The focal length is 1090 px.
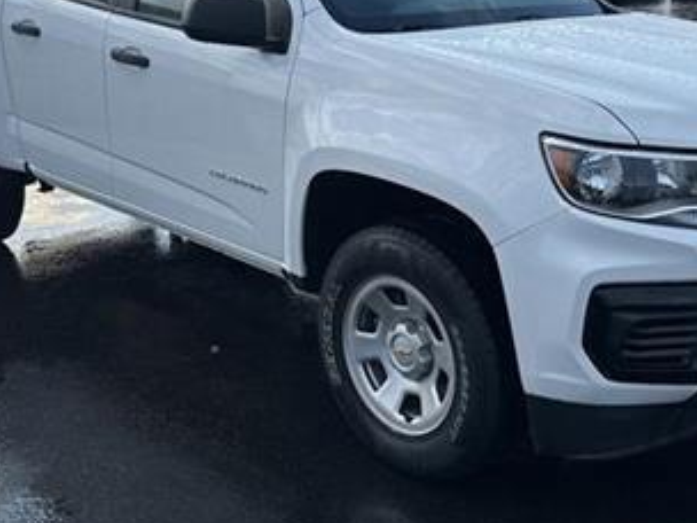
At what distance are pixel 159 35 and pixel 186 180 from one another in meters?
0.61

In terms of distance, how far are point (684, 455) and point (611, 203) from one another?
55.0 inches

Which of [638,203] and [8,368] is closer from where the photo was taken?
[638,203]

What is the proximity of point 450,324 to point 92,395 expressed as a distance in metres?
1.77

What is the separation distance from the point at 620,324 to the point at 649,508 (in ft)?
3.03

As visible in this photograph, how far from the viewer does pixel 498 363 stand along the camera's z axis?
3.38m

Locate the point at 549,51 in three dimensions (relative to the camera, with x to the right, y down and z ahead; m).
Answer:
(0.67, -0.69, 3.54)

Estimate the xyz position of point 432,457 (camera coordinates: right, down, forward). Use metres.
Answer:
(0.28, 0.64, 3.65)

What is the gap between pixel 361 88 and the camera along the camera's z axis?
11.8ft

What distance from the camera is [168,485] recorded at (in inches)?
151

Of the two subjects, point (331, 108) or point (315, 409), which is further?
point (315, 409)

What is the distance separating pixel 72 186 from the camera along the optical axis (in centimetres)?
535

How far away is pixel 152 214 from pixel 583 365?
2.35 m

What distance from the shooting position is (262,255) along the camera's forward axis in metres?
4.21

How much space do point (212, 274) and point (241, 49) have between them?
2.10 m

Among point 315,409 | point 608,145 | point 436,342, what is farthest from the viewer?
point 315,409

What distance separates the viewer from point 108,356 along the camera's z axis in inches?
194

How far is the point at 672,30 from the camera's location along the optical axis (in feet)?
13.6

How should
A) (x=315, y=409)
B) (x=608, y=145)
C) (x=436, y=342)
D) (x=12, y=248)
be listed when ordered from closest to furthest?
(x=608, y=145) → (x=436, y=342) → (x=315, y=409) → (x=12, y=248)

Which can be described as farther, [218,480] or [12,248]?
[12,248]

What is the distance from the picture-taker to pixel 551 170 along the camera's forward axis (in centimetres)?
307

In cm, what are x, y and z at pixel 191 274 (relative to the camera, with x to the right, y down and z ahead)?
(-85, 6, 597)

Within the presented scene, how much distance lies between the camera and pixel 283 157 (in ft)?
12.9
